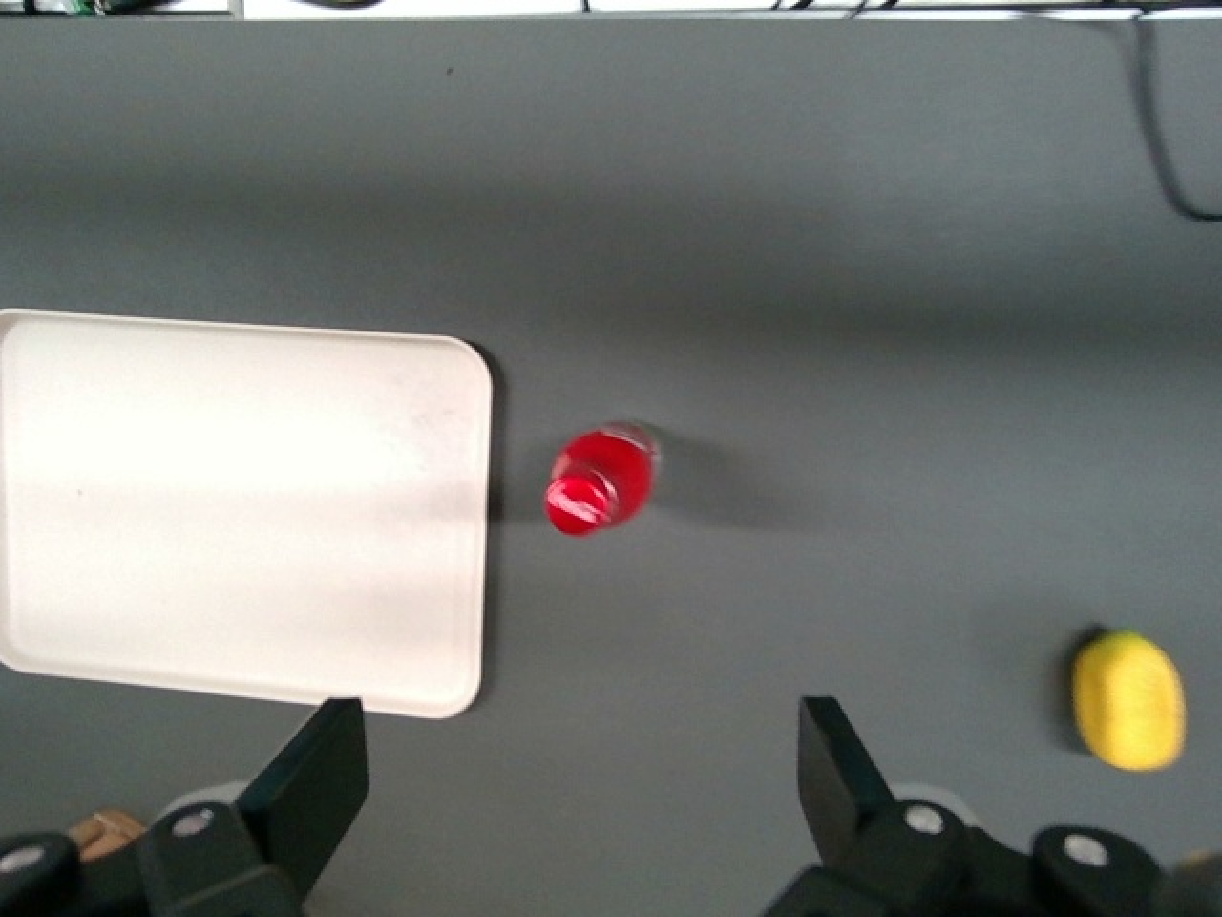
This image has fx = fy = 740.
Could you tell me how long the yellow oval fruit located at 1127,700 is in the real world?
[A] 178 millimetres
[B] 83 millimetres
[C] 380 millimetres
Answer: B
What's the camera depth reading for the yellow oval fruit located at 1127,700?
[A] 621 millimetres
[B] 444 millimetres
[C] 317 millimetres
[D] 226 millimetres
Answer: B
